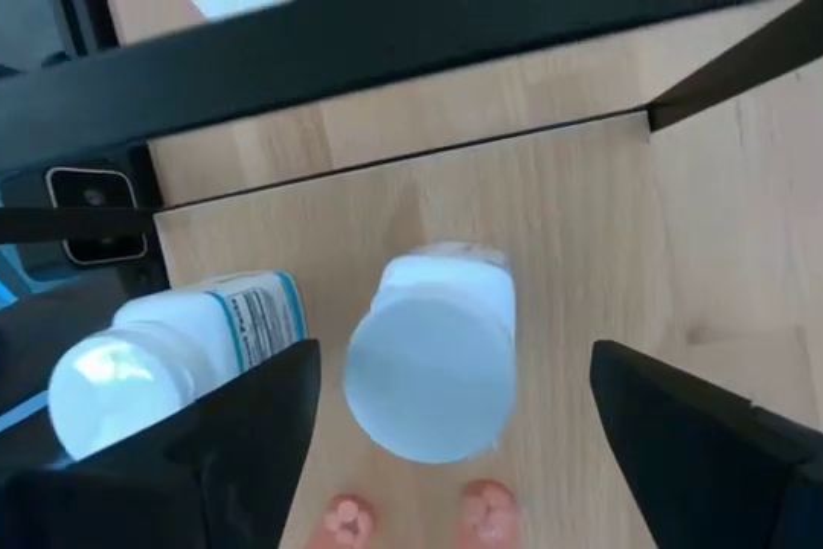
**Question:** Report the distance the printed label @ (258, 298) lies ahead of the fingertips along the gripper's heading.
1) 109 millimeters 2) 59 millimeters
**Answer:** 2) 59 millimeters

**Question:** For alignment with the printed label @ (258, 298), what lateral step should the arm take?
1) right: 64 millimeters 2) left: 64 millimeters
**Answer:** 2) left: 64 millimeters

